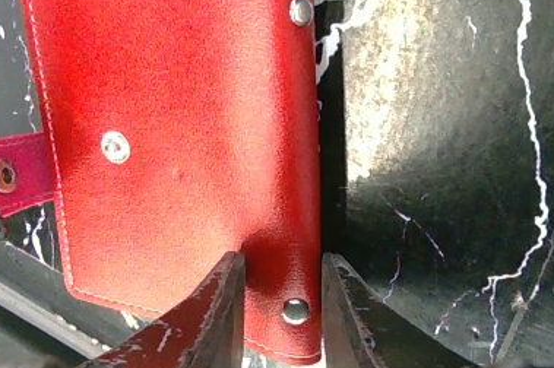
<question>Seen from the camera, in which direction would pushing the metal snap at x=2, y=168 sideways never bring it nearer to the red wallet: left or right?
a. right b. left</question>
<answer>b.</answer>
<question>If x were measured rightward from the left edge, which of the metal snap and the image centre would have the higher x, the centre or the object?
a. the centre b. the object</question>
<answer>a.</answer>
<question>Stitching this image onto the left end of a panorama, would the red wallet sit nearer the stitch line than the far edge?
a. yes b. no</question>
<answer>b.</answer>
